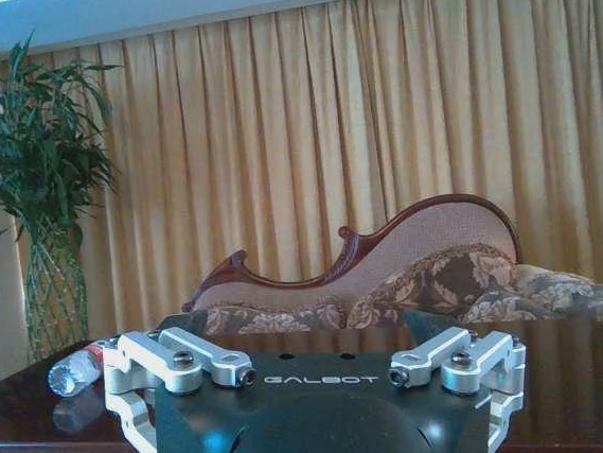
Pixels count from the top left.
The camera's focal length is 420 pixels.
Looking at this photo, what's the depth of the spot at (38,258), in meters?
It's 2.141 m away.
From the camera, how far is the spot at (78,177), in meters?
2.275 m or so.
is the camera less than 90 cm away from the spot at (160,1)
no
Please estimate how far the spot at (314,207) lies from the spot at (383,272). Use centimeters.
Best guess: 78.8 cm.
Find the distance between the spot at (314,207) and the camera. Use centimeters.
The camera is 265.8 cm from the spot at (314,207).
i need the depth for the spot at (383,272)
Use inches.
79.6 in from the camera.
